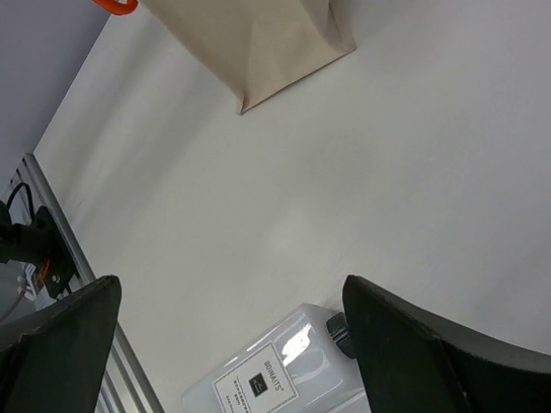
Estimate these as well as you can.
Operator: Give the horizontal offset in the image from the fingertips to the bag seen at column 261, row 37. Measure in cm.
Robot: 3.1 centimeters to the right
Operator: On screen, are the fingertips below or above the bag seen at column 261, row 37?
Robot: below
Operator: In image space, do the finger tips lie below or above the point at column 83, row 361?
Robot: above
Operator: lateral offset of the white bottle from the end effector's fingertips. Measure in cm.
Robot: 4.5 centimeters to the right
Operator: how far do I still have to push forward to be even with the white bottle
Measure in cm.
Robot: 3.4 centimeters
